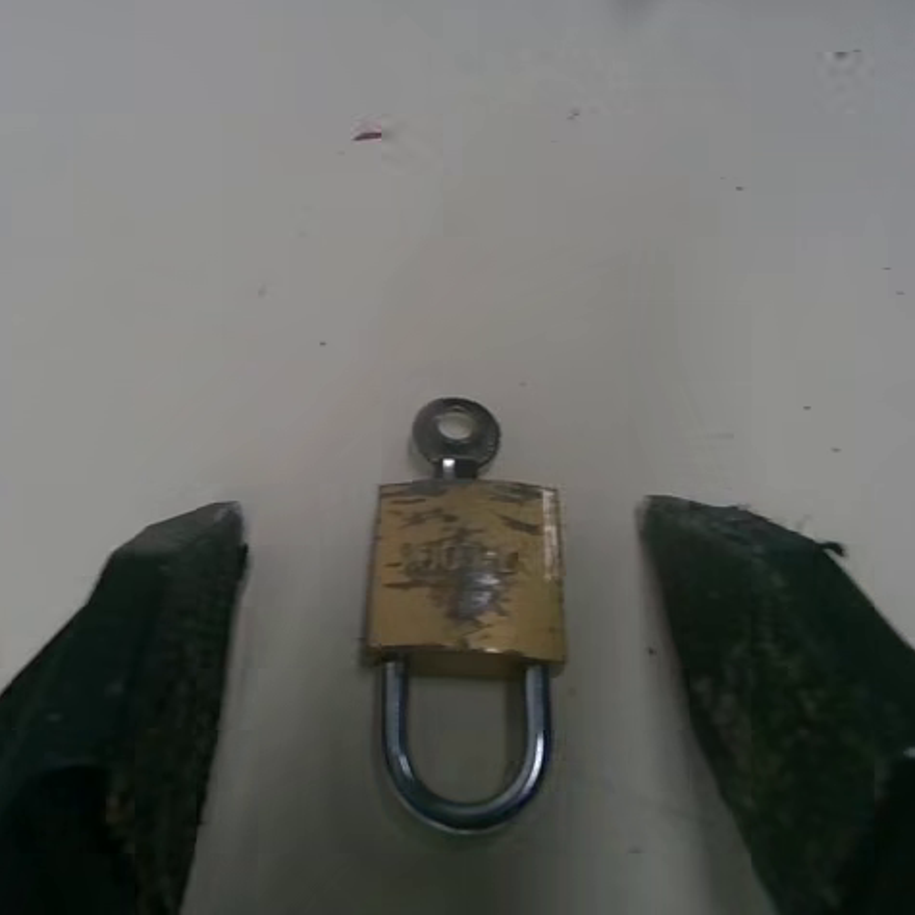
Prompt: Tell me how wide the padlock at <465, 586> is. Measure in centimetres. Leave out the unit.
Response: 2.3

Prompt: Could you tell me how long the padlock at <465, 586> is in the real world in centimetres? Leave out the unit.
Response: 5.7

